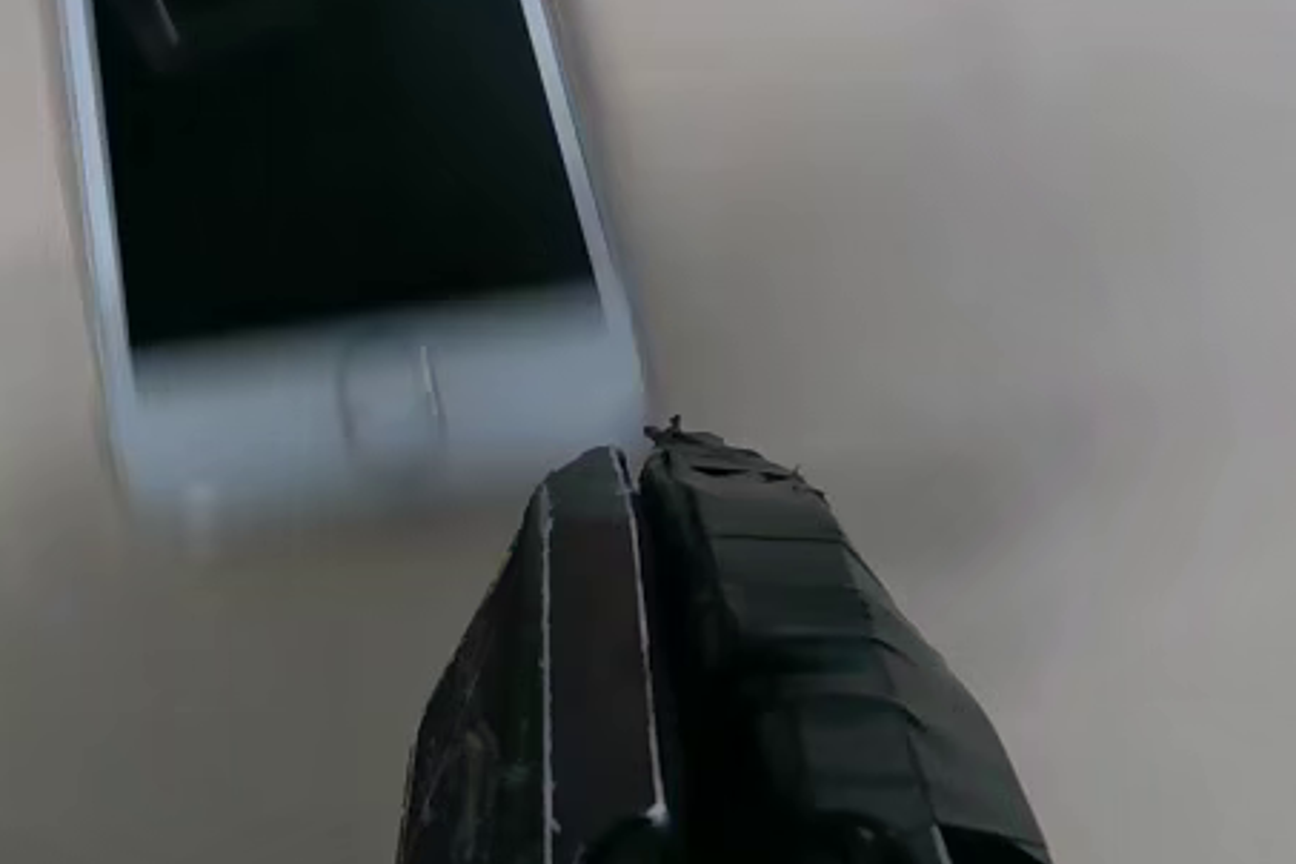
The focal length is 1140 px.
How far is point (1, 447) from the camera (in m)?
0.126
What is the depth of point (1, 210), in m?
0.132
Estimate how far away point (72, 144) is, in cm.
13.6
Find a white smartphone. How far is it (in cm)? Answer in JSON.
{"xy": [359, 298], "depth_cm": 13.7}
